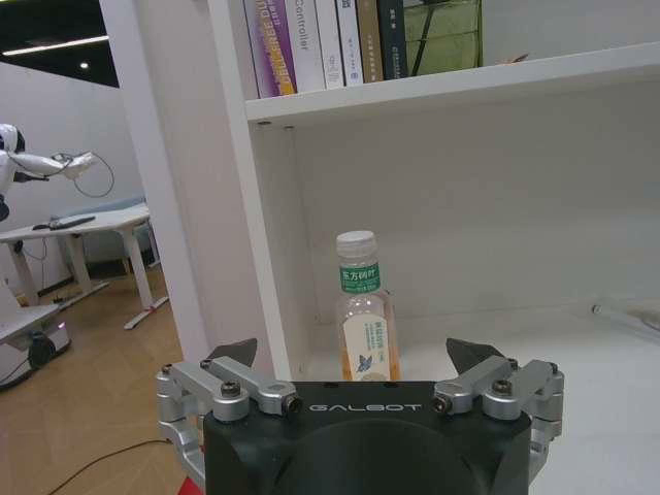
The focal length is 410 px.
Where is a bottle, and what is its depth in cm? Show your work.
Location: (365, 309)
Endpoints: (336, 309), (390, 304)
Size in the image = √((390 - 336)² + (309 - 304)²) = 54 px
Actual size ≈ 5.6 cm
Distance = focal length × actual size / size in the image = 410 × 5.6 / 54 = 42.5 cm
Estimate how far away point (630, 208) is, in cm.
60.4
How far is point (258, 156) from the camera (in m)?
0.416
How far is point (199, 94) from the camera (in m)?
0.619
